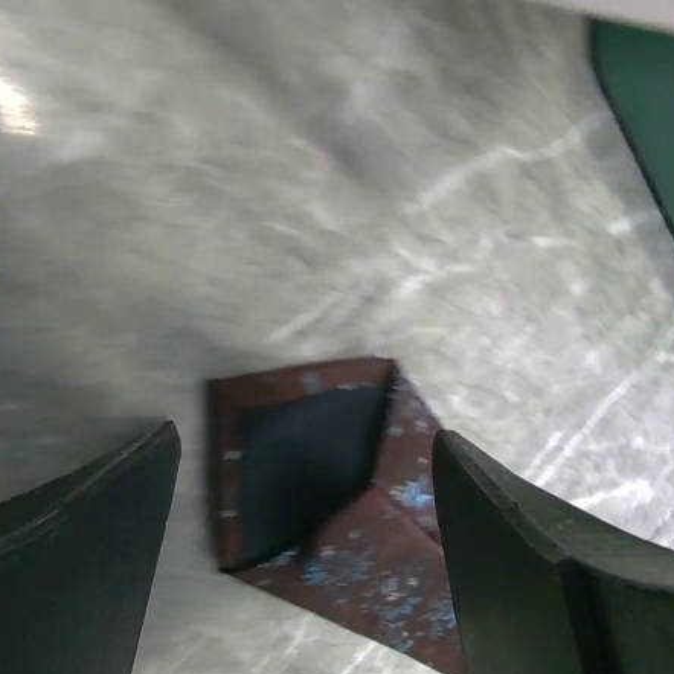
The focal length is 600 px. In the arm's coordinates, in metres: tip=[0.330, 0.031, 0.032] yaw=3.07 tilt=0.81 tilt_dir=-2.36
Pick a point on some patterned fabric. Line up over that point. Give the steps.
Patterned fabric: at (369, 572)
Spot straight below the gripper: (263, 415)
Offset right in the image ≈ 0.039 m
Offset up in the image ≈ -0.064 m
Image right, in the arm's axes = (cos(yaw), sin(yaw)) = (cos(3.07), sin(3.07)) = (-0.997, 0.072)
Image up, in the arm's axes = (-sin(yaw), cos(yaw)) = (-0.072, -0.997)
Move = offset right · image right + offset up · image up = 0.039 · (-0.997, 0.072) + (-0.064) · (-0.072, -0.997) = (-0.034, 0.067) m
Target = tip + move = (0.330, 0.031) + (-0.034, 0.067) = (0.296, 0.098) m
Distance to move = √((-0.034)² + 0.067²) = 0.075 m
Already lined up (within 0.02 m)? 0.075 ≥ 0.02, so no
